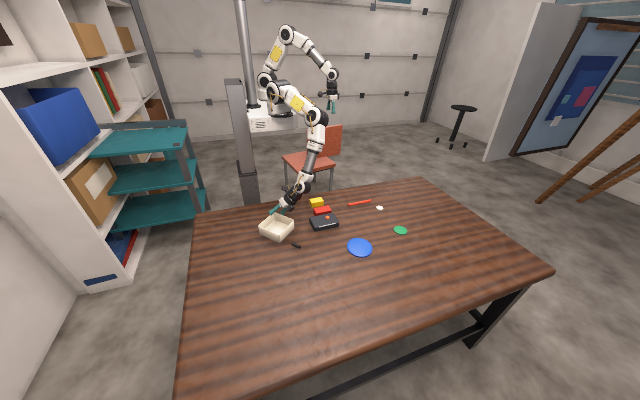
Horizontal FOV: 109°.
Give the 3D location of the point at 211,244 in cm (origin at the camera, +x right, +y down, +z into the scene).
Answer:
(-50.9, 20.9, 108.6)

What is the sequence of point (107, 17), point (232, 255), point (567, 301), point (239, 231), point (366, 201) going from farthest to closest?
point (107, 17)
point (567, 301)
point (366, 201)
point (239, 231)
point (232, 255)

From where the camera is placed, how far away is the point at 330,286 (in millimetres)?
921

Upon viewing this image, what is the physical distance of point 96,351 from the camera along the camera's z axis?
1395mm

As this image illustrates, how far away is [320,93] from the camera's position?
1.317m

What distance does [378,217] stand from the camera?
129.1 cm

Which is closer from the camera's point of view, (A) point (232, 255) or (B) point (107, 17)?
(A) point (232, 255)

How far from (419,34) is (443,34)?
1.845 feet

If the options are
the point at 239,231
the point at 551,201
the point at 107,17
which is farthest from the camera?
the point at 551,201

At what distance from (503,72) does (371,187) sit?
4.416 m

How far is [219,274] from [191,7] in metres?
3.989

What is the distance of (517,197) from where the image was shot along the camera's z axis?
2962mm

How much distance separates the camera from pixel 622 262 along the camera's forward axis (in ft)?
6.921

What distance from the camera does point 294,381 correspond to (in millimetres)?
675

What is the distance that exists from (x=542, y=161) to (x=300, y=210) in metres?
4.454

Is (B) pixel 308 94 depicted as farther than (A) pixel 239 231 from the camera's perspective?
Yes

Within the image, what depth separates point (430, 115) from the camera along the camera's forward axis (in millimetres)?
5746

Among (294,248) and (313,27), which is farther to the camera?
(313,27)

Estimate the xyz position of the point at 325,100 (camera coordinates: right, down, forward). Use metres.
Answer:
(0.109, -1.965, 4.568)

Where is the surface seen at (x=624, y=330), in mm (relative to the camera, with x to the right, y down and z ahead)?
(2103, 901, 1598)

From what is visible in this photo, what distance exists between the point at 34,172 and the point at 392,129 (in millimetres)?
5163

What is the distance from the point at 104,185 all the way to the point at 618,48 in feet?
17.277

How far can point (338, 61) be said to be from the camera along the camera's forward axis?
13.960 feet
